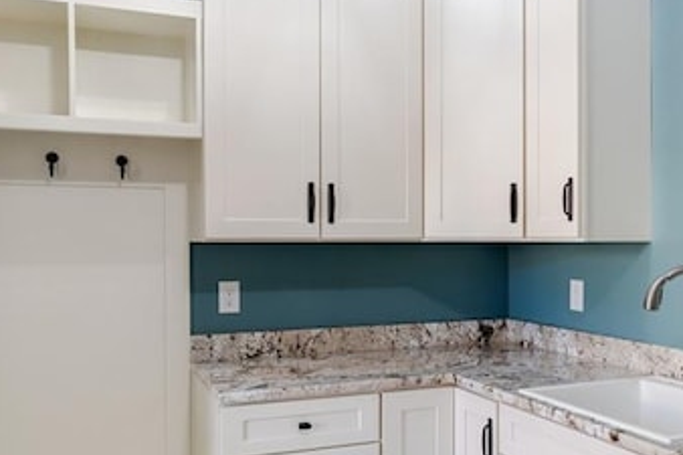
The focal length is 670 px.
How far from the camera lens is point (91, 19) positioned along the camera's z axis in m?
2.38

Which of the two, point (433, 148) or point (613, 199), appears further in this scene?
point (433, 148)

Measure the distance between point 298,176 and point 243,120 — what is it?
0.26 m

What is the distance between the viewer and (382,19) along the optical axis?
245cm

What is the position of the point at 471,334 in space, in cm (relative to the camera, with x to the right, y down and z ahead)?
(58, 48, 292)

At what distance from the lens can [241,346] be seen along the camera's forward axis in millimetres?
2586

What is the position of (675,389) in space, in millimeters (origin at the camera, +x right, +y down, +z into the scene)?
(1013, 489, 1937)

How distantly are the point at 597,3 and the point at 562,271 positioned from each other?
104 cm

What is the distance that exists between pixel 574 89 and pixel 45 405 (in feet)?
6.91

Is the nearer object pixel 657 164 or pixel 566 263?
pixel 657 164

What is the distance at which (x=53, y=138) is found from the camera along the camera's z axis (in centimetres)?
244

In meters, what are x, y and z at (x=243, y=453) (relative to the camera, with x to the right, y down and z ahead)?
(-0.29, 0.69, 2.05)

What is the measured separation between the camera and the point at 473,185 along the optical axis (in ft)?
8.02

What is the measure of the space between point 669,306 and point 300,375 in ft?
4.06

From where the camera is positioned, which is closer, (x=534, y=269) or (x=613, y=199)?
(x=613, y=199)

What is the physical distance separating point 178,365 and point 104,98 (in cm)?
101

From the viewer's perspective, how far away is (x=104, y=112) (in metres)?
2.47

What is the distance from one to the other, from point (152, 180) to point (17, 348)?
0.74 meters

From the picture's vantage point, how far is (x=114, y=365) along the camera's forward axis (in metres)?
2.50

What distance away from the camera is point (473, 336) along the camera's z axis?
2.92 m

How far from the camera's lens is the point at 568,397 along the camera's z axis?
1998 millimetres
